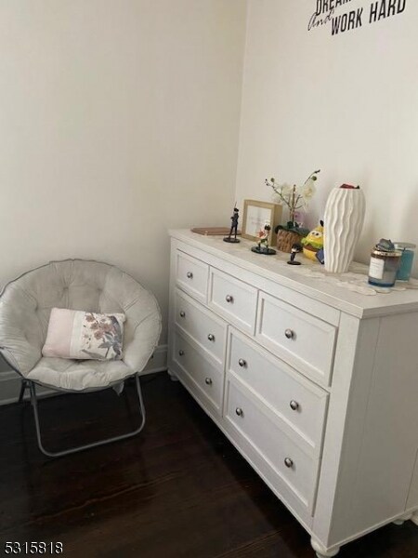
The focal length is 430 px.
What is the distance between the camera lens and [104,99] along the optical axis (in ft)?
7.70

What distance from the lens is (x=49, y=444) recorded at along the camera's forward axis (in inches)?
82.1

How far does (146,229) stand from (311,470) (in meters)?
1.65

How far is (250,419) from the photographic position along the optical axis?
6.32ft

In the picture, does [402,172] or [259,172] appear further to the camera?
[259,172]

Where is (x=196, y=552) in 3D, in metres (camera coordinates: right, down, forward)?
(-0.05, 0.99, 1.55)

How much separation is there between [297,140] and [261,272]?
0.90m

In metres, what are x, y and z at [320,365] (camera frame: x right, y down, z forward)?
(0.38, 0.30, 1.49)

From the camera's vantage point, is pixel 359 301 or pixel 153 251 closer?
pixel 359 301

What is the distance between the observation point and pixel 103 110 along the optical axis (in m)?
2.36

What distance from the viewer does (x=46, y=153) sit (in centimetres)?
227

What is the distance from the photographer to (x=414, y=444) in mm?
1600

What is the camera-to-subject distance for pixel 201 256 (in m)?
2.25

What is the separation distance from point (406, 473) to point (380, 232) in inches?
37.8

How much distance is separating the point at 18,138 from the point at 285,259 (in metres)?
1.48

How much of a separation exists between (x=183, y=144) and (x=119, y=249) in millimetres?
750

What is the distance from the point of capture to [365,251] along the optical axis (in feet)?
6.30

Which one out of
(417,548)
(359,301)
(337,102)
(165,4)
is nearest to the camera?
(359,301)

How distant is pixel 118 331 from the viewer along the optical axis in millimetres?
2201

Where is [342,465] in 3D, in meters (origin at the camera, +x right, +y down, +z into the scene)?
(0.45, 0.62, 1.44)

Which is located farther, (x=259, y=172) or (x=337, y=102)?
(x=259, y=172)

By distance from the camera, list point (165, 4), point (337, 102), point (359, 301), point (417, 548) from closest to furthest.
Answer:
point (359, 301) < point (417, 548) < point (337, 102) < point (165, 4)

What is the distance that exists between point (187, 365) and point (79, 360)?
2.15 ft
